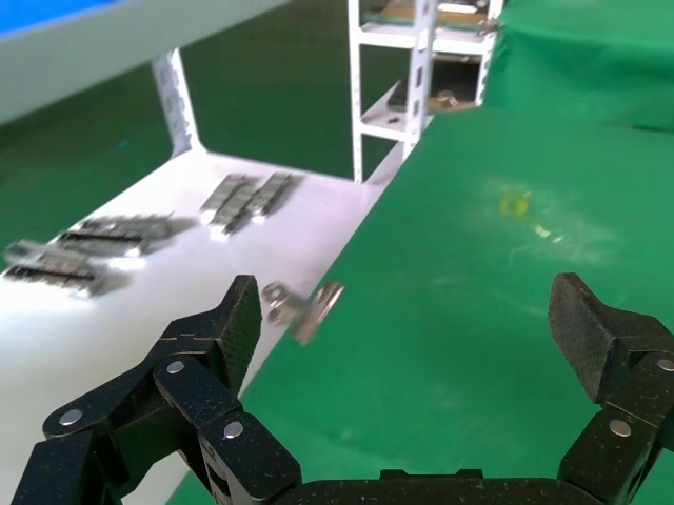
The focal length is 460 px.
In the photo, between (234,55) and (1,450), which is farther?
(234,55)

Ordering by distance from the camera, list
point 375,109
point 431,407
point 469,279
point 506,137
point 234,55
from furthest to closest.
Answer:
point 234,55
point 375,109
point 506,137
point 469,279
point 431,407

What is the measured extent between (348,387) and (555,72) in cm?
114.1

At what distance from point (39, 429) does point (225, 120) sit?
2199mm

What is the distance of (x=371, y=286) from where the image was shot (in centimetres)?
44.6

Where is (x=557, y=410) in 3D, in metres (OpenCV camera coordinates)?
(0.170, 0.123, 0.339)

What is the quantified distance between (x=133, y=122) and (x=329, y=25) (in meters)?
1.843

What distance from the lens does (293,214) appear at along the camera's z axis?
72.1cm

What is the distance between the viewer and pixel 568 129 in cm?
66.8

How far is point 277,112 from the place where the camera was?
2540 millimetres

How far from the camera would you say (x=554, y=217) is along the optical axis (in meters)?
0.514

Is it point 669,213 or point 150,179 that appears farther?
point 150,179

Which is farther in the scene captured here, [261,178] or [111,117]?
[111,117]

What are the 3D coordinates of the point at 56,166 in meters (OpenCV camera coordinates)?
(-1.307, -0.401, 2.239)

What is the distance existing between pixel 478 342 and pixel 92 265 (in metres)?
0.528

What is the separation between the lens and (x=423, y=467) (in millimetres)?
314

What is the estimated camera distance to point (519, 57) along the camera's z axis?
117.6 cm

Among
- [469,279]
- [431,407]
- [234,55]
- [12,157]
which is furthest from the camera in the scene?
[234,55]

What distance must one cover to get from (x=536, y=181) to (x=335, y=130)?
1882 mm

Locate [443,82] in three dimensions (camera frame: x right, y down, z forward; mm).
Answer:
(417, -661, 1758)

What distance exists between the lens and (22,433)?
479mm

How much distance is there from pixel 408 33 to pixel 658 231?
117.7 centimetres

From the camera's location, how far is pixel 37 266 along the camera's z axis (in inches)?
24.59
